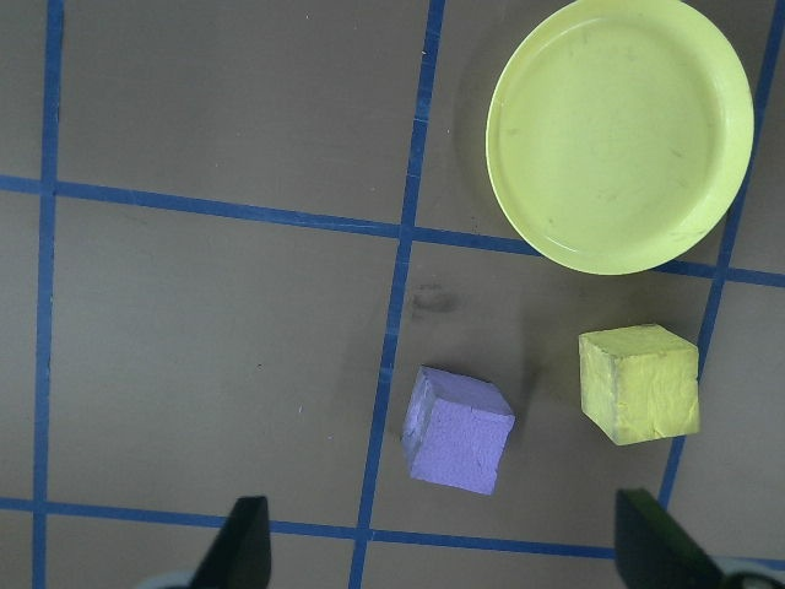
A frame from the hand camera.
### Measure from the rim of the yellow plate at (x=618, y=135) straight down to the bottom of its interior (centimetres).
1.6 cm.

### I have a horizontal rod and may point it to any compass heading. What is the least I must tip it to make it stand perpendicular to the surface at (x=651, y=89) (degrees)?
88°.

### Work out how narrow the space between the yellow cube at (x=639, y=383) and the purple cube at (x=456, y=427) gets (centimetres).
6.6 cm.

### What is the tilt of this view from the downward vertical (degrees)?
12°.

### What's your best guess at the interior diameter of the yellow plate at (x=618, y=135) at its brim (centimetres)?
17.4 cm.

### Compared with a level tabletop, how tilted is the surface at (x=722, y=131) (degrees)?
33°.

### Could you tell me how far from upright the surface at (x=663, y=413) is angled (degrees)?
89°.

